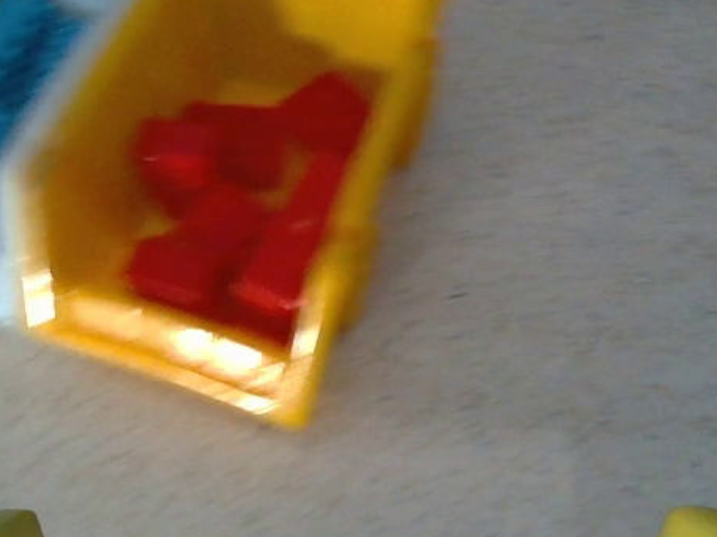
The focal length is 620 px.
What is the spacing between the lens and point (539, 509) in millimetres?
237

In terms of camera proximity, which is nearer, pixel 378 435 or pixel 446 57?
pixel 378 435

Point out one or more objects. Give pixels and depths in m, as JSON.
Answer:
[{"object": "red legos", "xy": [245, 203], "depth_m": 0.254}]

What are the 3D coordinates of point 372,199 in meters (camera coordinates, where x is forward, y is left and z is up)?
(0.213, -0.005, 0.023)

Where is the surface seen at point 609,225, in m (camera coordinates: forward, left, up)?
(0.295, -0.118, 0.020)

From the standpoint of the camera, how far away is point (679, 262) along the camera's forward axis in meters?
0.286

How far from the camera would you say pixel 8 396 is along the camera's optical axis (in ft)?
0.844

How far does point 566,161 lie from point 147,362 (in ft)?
0.718

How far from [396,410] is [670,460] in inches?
4.39

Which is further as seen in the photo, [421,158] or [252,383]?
[421,158]

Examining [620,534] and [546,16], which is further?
[546,16]

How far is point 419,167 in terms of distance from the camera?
0.310 m

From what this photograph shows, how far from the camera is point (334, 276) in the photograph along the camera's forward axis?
20.0cm

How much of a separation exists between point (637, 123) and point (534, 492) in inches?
7.69

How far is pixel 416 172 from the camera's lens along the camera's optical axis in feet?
1.014

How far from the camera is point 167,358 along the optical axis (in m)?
0.229

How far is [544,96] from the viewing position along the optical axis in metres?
0.331

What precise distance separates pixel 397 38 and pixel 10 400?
0.228 meters
